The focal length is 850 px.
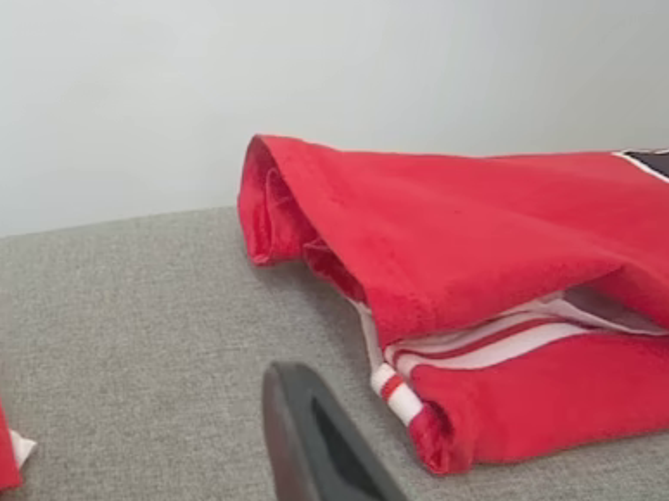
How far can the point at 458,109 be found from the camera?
0.61 metres

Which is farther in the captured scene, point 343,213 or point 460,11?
point 460,11

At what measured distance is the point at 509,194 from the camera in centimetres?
32.6

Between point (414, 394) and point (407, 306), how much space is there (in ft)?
0.08

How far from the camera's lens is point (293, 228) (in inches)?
13.03

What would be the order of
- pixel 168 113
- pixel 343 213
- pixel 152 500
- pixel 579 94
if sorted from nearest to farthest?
pixel 152 500 < pixel 343 213 < pixel 168 113 < pixel 579 94

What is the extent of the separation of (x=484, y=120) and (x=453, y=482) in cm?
41.4

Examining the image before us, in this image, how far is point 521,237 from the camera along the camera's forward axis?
0.28m

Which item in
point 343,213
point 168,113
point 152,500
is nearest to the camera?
point 152,500

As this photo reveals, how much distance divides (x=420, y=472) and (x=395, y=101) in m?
0.39

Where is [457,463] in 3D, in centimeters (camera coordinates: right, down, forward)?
(3.3, 5.9, 24.0)

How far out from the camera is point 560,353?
10.62 inches

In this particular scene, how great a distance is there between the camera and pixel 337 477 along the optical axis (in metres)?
0.09

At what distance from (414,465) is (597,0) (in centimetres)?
44.5

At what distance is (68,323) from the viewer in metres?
0.32

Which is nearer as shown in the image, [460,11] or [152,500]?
[152,500]

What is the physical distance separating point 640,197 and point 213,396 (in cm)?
16.7

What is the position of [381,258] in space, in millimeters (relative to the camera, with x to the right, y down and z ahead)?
(13, 3, 269)

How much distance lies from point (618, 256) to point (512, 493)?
7.5 centimetres

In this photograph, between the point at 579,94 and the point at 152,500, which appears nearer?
the point at 152,500

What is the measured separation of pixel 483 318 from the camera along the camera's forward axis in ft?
0.85

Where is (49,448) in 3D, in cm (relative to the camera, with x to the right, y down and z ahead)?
(-8.7, 6.1, 24.7)

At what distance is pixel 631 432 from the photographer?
0.26 meters
